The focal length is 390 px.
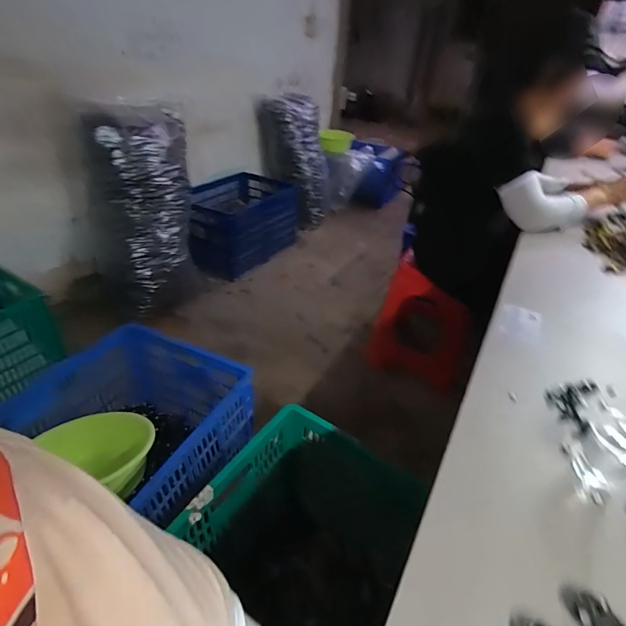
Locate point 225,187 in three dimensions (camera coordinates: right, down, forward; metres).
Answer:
(-0.502, -0.723, 2.235)

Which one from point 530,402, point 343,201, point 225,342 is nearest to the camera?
point 530,402

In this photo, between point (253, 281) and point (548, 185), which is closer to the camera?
point (548, 185)

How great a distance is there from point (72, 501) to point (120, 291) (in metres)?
1.727

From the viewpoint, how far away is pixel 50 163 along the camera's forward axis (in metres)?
1.339

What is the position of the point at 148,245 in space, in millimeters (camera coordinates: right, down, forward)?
(-689, -283, 1625)

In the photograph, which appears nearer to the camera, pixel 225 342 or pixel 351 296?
pixel 225 342

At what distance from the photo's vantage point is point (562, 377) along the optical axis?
60.7 centimetres

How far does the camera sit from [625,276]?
36.38 inches

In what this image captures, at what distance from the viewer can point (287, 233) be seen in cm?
220.5

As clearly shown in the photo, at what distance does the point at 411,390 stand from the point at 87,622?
128.5cm

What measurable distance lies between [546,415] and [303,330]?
1334mm

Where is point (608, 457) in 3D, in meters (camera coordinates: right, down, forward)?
(0.332, 0.162, 0.437)

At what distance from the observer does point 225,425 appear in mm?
976

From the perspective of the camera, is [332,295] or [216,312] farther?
[332,295]

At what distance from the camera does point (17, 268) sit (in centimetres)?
162.5

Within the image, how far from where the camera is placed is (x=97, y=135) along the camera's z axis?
1.392m

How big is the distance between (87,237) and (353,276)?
4.077ft

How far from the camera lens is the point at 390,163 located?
273.1cm

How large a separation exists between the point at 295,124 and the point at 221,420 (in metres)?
1.889

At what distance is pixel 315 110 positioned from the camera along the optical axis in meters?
2.365

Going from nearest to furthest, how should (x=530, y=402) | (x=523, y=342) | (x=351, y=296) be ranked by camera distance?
1. (x=530, y=402)
2. (x=523, y=342)
3. (x=351, y=296)

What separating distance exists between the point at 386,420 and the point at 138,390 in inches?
30.92
